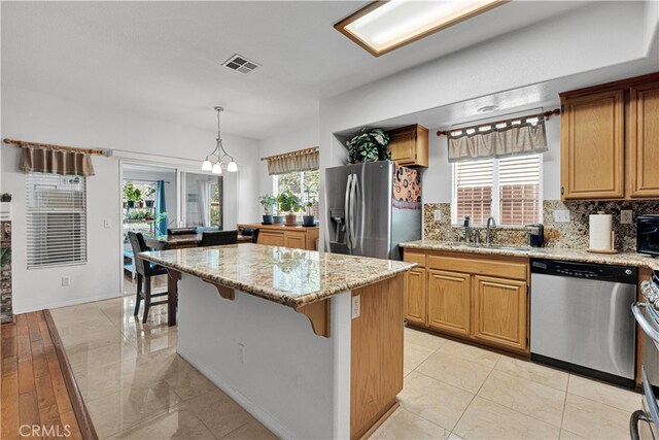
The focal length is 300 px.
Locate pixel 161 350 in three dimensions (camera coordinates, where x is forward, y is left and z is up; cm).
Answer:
(273, 152, -118)

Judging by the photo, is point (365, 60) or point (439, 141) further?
point (439, 141)

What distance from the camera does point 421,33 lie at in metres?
2.42

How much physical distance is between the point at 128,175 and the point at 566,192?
295 inches

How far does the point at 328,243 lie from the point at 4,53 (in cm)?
367

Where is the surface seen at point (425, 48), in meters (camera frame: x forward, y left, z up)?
(2.68, -0.85, 1.51)

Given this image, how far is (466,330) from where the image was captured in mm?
2840

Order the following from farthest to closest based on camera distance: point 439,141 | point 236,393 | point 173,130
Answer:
1. point 173,130
2. point 439,141
3. point 236,393

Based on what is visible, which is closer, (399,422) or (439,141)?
(399,422)

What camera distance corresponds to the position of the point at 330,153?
381 cm

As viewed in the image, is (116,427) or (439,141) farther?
(439,141)

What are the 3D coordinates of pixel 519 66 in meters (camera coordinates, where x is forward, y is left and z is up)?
(2.41, -1.51, 1.22)

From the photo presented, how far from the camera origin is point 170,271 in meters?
2.68

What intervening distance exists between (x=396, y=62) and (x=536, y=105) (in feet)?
4.61

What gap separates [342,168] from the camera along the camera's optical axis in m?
3.54

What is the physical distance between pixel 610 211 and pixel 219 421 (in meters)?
3.44

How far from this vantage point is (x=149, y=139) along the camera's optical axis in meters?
4.72

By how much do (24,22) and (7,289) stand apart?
9.33 feet

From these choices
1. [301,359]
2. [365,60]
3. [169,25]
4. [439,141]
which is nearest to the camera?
[301,359]

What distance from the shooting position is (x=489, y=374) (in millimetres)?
2350

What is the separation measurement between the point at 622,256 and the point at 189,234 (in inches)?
185

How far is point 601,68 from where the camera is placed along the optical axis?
212cm

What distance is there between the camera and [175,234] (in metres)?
4.25
